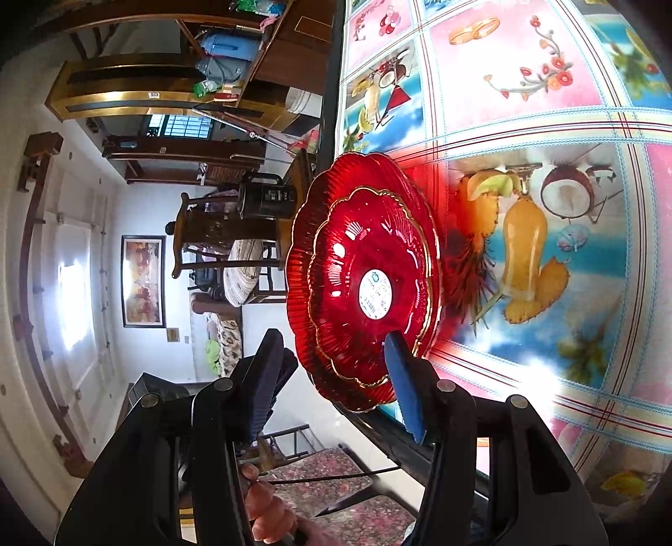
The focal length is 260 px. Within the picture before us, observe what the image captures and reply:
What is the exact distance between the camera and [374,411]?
0.722 ft

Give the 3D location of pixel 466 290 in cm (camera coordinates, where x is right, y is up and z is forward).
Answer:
(8.5, -0.9, 14.9)

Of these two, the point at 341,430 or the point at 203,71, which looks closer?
the point at 203,71

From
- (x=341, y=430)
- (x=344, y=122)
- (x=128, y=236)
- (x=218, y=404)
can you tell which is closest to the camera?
(x=218, y=404)

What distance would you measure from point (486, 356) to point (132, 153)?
4036mm

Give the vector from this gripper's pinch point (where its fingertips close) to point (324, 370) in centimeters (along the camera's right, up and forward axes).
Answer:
(-0.9, -5.3, 10.3)

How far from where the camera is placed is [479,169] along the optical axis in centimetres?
13.6

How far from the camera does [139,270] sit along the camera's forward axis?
12.390 feet

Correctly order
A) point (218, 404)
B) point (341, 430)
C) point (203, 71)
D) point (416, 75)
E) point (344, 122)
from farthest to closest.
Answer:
1. point (341, 430)
2. point (203, 71)
3. point (344, 122)
4. point (416, 75)
5. point (218, 404)

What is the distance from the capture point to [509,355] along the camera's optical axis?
0.118 meters

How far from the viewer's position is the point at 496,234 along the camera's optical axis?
13.0 cm

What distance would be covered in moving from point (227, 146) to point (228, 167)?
0.329m

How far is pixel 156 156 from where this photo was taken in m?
2.700

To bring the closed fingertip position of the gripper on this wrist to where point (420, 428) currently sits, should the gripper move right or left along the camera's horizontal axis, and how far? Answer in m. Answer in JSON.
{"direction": "right", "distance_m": 0.025}

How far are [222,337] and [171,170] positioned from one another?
3144 mm

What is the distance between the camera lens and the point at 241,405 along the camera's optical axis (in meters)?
0.070

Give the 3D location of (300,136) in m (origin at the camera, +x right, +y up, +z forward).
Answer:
(-0.296, 1.261, 2.111)

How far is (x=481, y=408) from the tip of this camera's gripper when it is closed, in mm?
79

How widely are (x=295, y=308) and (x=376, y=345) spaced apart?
0.101m

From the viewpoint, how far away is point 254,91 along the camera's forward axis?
5.076ft

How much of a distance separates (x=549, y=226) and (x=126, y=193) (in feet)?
17.763

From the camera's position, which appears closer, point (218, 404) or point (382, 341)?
point (218, 404)

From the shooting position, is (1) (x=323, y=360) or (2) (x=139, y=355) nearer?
(1) (x=323, y=360)

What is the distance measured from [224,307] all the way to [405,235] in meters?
4.307

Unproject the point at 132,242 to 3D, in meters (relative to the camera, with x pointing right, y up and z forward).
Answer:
(-3.677, 0.590, 3.672)

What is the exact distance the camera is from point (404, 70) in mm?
182

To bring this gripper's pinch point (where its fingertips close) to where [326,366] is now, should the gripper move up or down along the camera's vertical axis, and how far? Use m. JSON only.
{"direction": "down", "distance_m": 0.050}
